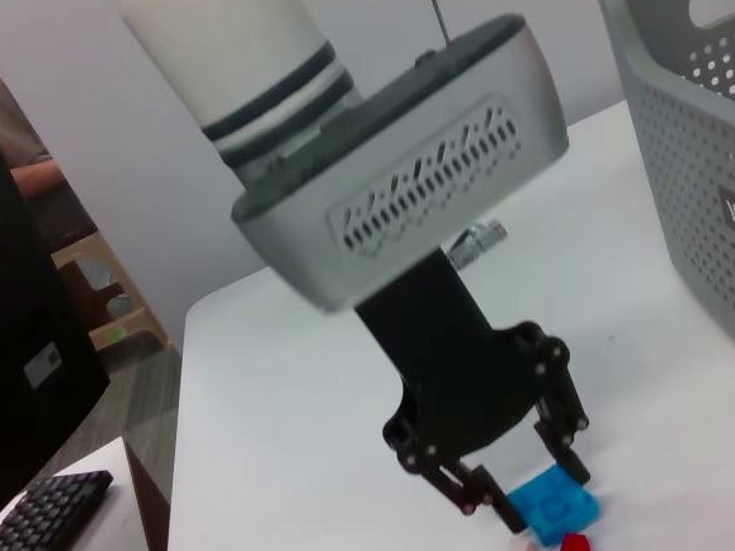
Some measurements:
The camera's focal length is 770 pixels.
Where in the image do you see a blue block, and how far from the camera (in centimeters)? 555,507, 36 centimetres
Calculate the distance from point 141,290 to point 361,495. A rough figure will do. Looks like 47 centimetres.
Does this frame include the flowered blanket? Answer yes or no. No
